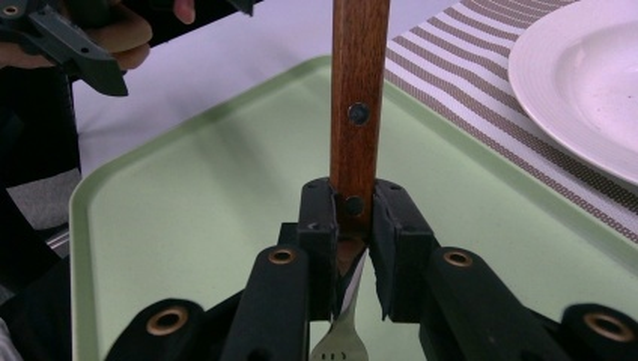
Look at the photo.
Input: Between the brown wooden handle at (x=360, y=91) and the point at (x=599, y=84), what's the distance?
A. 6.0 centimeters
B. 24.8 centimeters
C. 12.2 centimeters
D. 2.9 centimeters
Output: B
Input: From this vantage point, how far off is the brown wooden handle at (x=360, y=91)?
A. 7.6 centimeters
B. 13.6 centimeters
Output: A
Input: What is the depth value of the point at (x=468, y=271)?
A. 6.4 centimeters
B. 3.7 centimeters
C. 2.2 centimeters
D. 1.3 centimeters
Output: A
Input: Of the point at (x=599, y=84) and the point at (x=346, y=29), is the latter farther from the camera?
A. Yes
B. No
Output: B
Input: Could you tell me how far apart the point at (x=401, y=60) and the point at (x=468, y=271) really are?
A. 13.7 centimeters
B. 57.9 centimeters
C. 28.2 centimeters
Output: C
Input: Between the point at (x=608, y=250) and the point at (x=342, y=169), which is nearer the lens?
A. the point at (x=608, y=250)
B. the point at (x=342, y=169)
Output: B
